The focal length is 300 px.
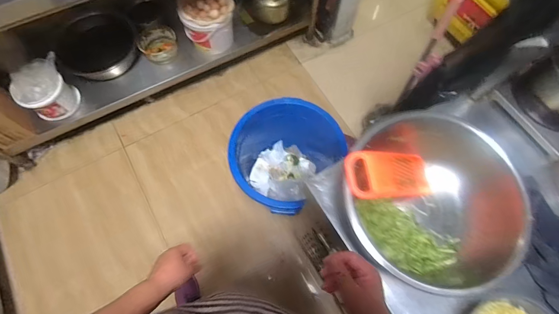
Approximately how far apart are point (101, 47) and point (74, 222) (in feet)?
2.84

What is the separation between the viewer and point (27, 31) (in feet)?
4.04

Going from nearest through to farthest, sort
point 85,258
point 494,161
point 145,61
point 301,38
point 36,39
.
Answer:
point 494,161 < point 36,39 < point 85,258 < point 145,61 < point 301,38

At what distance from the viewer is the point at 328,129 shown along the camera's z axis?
3.777 feet

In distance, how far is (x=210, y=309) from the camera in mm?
294

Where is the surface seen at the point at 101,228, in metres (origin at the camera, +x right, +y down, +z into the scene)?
(-0.873, 0.350, 1.461)

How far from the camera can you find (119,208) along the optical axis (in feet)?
4.88

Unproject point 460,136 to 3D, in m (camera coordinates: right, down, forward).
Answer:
(0.364, -0.040, 0.602)

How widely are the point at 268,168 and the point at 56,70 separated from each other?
41.08 inches

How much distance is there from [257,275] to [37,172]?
1259mm

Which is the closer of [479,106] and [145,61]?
[479,106]

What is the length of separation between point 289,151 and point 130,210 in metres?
0.84

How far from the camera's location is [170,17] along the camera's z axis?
5.725ft

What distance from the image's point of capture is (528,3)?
58.7cm

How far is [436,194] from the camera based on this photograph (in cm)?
67.1

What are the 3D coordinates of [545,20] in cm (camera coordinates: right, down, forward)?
(52.7, -27.0, 59.2)

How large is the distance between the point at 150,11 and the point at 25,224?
138.1cm

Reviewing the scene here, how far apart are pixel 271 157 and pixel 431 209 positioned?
34.00 inches

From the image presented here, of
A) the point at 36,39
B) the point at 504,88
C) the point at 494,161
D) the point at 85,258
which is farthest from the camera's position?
the point at 85,258

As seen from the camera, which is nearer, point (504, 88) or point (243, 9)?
point (504, 88)

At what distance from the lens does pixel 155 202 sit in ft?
4.89

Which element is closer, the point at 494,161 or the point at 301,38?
the point at 494,161

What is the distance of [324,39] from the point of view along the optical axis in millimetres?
1772
